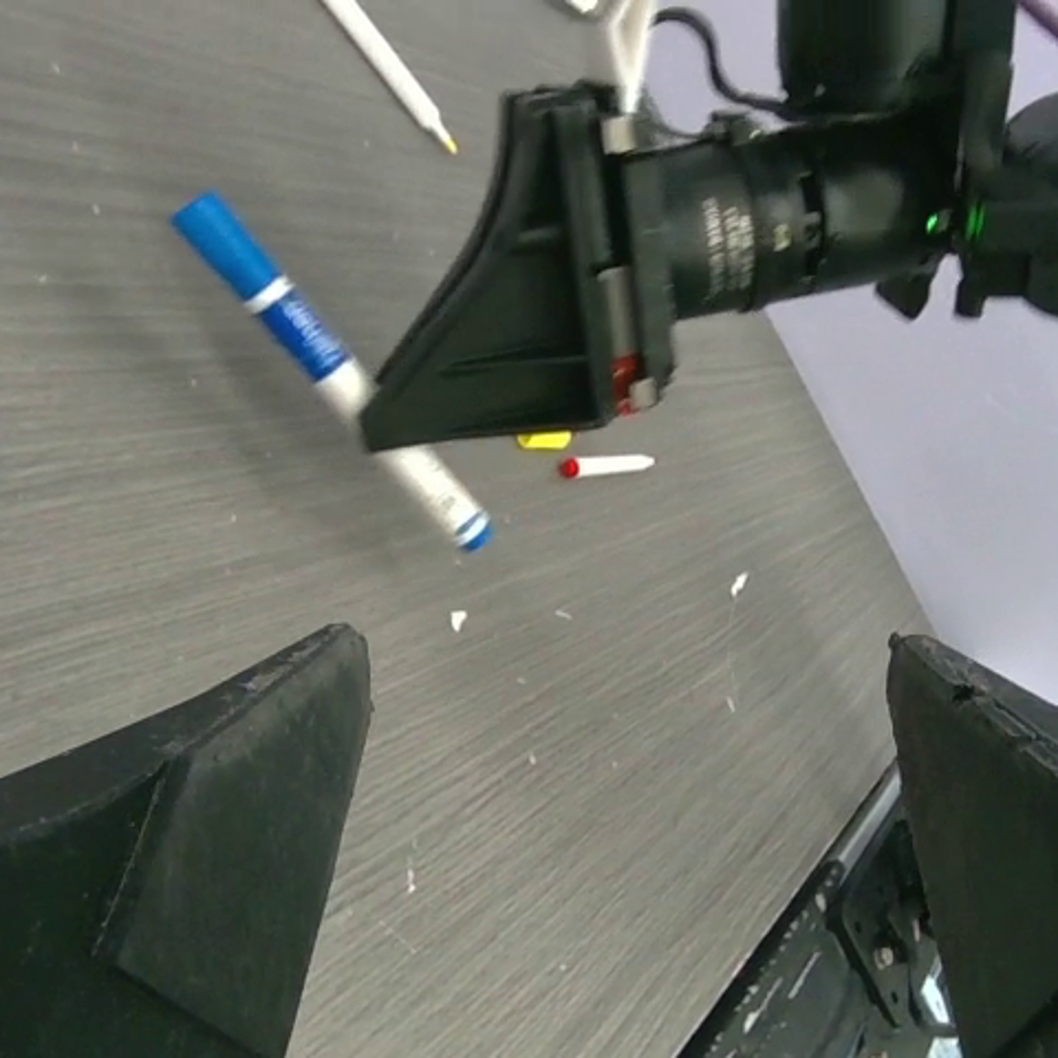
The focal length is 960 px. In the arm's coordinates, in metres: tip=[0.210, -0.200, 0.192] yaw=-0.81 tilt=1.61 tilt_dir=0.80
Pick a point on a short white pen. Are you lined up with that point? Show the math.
Short white pen: pixel (607, 468)
Where the gripper would land if lowered straight down: (113, 937)
Gap right in the image ≈ 0.156 m
Gap up in the image ≈ 0.284 m
Image right, in the arm's axes = (cos(yaw), sin(yaw)) = (cos(-0.81), sin(-0.81)) = (0.689, -0.724)
Image up, in the arm's axes = (-sin(yaw), cos(yaw)) = (0.724, 0.689)
Move = gap right × image right + gap up × image up = 0.156 × (0.689, -0.724) + 0.284 × (0.724, 0.689) = (0.313, 0.083) m
Goal = tip + move = (0.210, -0.200) + (0.313, 0.083) = (0.523, -0.117) m
Length of the move = √(0.313² + 0.083²) = 0.324 m
Lined up (within 0.02 m)? 0.324 ≥ 0.02, so no
